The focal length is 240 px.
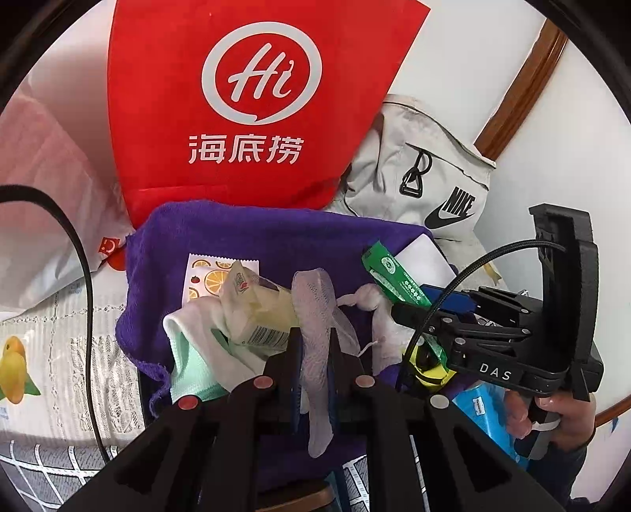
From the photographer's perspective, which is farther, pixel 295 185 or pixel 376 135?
pixel 376 135

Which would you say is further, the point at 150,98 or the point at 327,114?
the point at 327,114

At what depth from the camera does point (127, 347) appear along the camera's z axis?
0.361 ft

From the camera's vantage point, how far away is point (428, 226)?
0.315 m

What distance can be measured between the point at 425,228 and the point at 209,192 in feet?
0.895

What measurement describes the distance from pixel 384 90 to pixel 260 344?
8.75 inches

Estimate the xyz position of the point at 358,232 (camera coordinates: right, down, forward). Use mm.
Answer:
(53, -46, 266)

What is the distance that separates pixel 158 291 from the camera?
15.5cm

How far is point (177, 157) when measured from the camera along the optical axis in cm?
15.4

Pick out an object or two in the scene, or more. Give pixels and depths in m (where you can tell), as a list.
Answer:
- pale snack packet (252, 307): 0.122 m
- white mesh pouch (316, 315)
- purple towel (276, 236): 0.229 m
- beige Nike bag (430, 173): 0.267 m
- red Haidilao paper bag (252, 99): 0.136 m
- green sachet (391, 276): 0.205 m

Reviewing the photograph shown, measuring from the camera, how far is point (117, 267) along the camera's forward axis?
0.168 m

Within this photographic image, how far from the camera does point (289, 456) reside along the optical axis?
117mm

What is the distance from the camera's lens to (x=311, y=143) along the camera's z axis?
0.627 feet

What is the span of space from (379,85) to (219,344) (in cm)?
23.0

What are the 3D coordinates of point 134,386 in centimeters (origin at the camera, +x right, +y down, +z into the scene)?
(-13.0, 8.3, 12.8)

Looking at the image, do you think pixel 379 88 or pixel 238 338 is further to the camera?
pixel 379 88

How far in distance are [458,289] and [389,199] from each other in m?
0.176

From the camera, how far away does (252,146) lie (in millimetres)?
173
